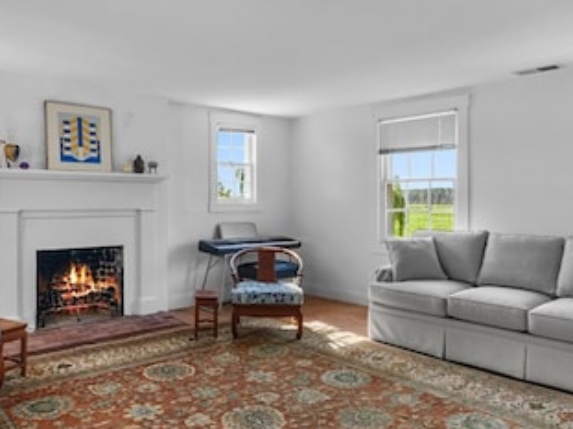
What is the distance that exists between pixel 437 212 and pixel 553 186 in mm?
1193

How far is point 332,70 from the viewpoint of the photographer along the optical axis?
4644mm

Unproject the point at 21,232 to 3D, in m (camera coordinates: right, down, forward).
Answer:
(-2.52, 0.17, 4.77)

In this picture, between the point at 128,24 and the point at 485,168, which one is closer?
the point at 128,24

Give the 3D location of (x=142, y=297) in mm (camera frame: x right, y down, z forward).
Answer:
(-1576, 896, 5627)

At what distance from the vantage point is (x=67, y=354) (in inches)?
165

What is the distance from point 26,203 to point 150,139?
149cm

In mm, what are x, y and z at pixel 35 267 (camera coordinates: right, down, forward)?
(-2421, 513, 4884)

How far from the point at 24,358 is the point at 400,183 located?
4.24 metres

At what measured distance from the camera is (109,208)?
5.37 m

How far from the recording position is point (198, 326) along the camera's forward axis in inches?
192

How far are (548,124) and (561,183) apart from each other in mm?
540

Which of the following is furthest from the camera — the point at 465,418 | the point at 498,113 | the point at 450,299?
the point at 498,113

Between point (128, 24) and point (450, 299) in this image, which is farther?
point (450, 299)

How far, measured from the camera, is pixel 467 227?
5.49 m

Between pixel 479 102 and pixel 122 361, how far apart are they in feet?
13.5

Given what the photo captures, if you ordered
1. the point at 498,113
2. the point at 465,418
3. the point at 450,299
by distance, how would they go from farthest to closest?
the point at 498,113, the point at 450,299, the point at 465,418

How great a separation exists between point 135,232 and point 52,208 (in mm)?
965

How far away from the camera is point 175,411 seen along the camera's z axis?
3.16 meters

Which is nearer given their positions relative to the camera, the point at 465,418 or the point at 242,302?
the point at 465,418

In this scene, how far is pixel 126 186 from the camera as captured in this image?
5.47 m

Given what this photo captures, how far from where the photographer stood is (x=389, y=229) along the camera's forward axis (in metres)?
6.21

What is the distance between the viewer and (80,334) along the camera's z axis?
4.75 meters
